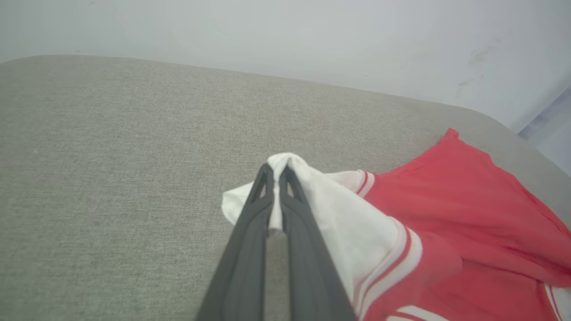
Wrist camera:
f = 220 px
delta depth the point at (497, 39) vs the point at (40, 190)? A rough figure will do.
Approx. 17 inches
